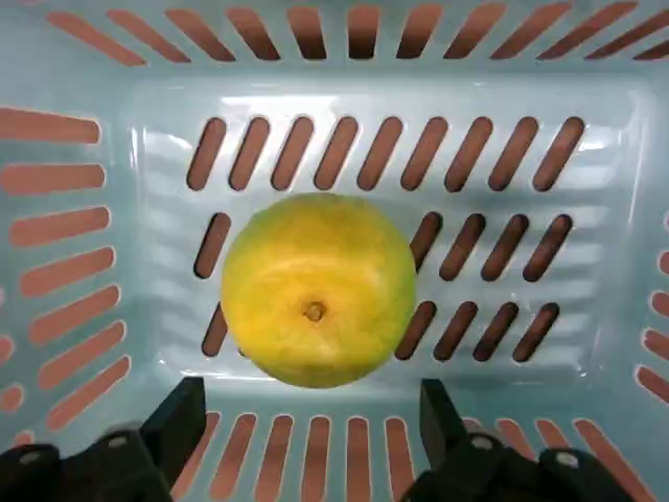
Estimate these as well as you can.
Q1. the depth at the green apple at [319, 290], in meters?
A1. 0.146 m

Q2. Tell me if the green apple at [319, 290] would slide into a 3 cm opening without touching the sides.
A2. No

